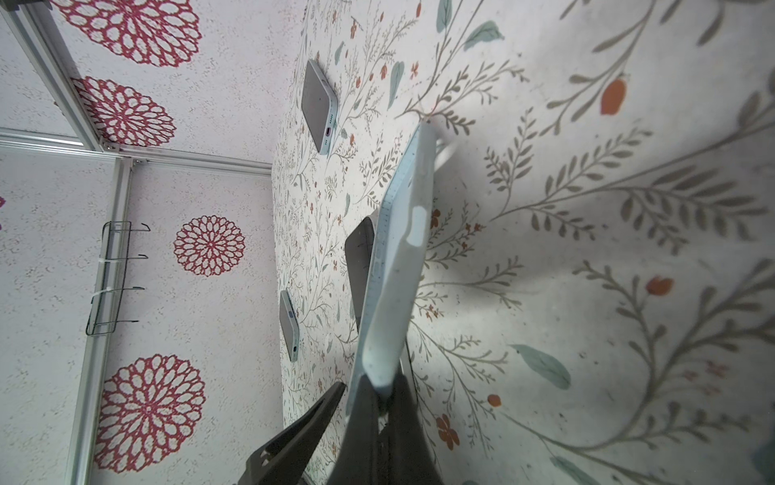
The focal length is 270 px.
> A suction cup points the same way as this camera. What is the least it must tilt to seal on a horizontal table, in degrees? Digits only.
60
